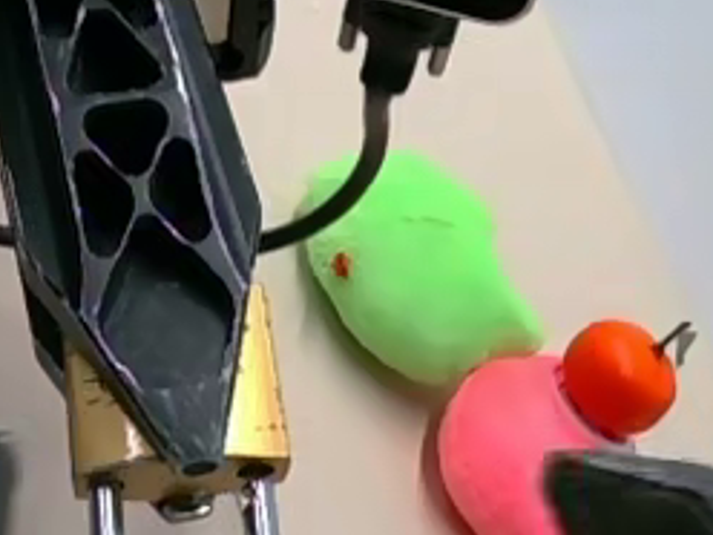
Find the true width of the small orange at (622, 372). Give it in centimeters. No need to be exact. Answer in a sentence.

Width-wise, the small orange at (622, 372) comes in at 4 cm.

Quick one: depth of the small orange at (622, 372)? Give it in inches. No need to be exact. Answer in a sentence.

Looking through the camera, the small orange at (622, 372) is about 15 in away.

